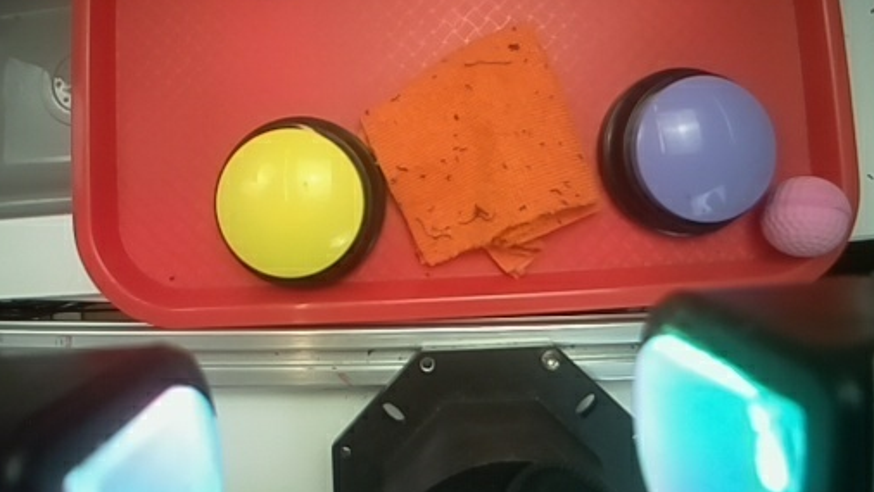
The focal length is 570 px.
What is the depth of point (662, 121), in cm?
26.7
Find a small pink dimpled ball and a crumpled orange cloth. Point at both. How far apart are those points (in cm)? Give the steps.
Small pink dimpled ball: at (809, 216), depth: about 26.5 cm
Crumpled orange cloth: at (482, 145), depth: about 28.6 cm
Offset across the image: about 15.9 cm
Depth offset = 28.6 - 26.5 = 2.1 cm
Distance = sqrt(offset across the image^2 + depth offset^2) = sqrt(15.9^2 + 2.1^2) = 16.0 cm
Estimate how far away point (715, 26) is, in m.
0.307
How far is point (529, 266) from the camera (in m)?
0.298
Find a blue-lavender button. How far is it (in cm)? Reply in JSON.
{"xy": [698, 151], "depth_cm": 26.4}
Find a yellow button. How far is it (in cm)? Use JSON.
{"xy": [296, 199], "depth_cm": 25.5}
